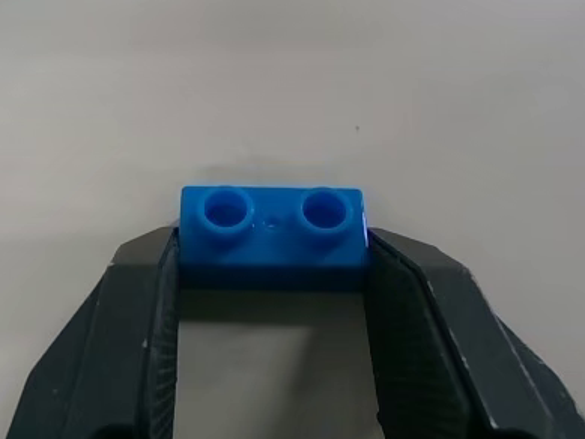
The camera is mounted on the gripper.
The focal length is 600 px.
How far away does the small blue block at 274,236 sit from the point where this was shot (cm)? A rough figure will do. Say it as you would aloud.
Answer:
ten centimetres
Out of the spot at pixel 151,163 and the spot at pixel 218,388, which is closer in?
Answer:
the spot at pixel 218,388
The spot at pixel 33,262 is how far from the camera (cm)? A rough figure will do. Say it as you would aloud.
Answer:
ten centimetres
